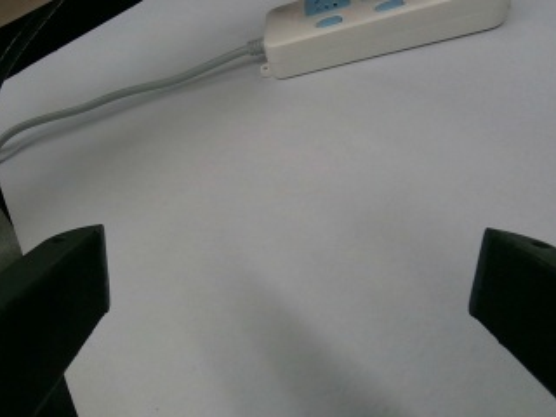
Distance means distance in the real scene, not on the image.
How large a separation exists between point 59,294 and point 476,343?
143 millimetres

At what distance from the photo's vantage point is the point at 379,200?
19.8 centimetres

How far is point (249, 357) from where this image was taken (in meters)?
0.165

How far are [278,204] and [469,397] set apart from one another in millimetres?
124

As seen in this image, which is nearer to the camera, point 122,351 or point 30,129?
point 122,351

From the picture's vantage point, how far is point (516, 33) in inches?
9.82

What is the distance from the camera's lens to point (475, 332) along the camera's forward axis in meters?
0.149

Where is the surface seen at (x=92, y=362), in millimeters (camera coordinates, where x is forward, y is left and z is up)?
(183, 94, -78)

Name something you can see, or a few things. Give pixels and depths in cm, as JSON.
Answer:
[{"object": "power strip", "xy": [393, 26], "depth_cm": 26.1}]

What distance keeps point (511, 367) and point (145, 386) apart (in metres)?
0.149

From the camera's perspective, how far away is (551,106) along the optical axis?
207mm

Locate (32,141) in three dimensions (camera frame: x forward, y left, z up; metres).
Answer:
(0.350, 0.241, 0.065)

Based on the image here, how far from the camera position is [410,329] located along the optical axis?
15.5 cm

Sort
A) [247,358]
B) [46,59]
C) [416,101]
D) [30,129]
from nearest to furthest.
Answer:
[247,358]
[416,101]
[30,129]
[46,59]

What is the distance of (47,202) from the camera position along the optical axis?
0.280m

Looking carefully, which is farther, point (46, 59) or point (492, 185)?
point (46, 59)

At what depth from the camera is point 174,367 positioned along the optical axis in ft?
0.561

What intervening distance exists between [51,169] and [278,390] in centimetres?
27.1
